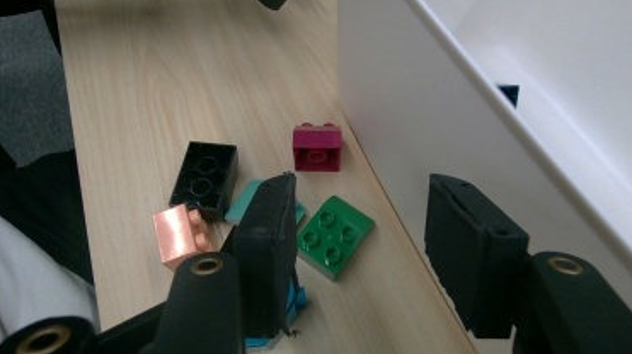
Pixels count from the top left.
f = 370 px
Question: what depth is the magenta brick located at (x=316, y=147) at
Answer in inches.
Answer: That's 9.3 in.

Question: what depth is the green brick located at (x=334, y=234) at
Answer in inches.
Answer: That's 8.7 in.

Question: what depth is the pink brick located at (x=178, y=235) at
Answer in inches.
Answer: That's 8.1 in.

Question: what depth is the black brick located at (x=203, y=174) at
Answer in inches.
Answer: That's 9.4 in.

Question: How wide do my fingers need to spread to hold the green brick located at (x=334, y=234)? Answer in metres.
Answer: 0.033 m wide.

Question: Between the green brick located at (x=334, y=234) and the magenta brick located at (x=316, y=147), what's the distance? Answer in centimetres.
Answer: That's roughly 5.6 cm.

